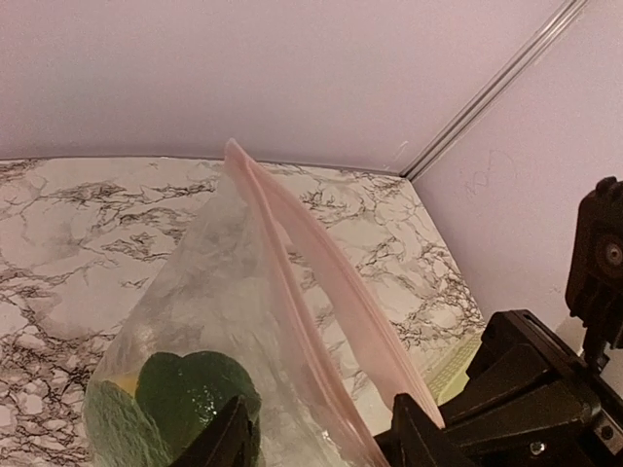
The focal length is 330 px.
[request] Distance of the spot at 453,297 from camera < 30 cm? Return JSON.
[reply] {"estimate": false}
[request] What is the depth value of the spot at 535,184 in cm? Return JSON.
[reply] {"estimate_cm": 60.2}
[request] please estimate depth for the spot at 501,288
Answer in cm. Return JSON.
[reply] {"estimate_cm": 67.9}
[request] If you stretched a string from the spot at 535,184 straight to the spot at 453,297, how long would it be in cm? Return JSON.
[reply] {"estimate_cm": 31.1}
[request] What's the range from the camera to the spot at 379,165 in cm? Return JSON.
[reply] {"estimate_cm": 78.9}
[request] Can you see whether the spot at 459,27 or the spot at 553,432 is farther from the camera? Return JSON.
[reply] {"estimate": "spot at 459,27"}
